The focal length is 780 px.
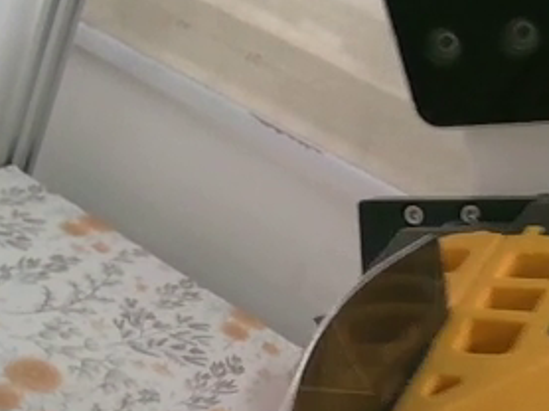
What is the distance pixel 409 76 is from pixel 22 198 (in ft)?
2.250

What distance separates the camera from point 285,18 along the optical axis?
0.822 meters

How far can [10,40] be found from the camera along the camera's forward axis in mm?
871

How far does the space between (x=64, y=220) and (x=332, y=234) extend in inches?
10.99

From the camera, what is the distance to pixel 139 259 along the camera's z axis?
2.590 feet

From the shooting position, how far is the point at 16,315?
614 mm

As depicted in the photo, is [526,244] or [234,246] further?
[234,246]

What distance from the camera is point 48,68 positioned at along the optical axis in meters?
0.877

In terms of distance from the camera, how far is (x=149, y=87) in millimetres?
898

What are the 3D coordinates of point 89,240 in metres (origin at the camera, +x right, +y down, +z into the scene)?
(-0.185, 0.036, 0.785)

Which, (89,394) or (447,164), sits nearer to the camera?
(89,394)

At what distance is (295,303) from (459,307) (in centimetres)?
71.8

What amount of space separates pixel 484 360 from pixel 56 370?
49.2cm

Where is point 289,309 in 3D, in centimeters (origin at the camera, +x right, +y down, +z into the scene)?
(1.7, 11.6, 86.0)

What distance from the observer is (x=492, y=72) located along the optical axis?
0.177 m

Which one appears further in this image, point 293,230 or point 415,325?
point 293,230

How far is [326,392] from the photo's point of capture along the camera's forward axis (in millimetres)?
103

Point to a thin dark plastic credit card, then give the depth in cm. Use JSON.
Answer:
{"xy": [346, 376], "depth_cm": 11.0}
